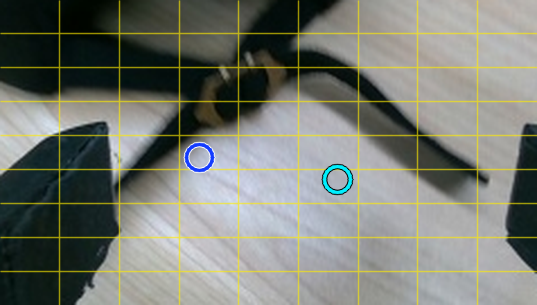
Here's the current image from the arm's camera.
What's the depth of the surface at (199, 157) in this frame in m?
I'd say 0.149 m.
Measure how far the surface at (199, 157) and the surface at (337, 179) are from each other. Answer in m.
Just about 0.042 m.
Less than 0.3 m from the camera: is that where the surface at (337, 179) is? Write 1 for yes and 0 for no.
1
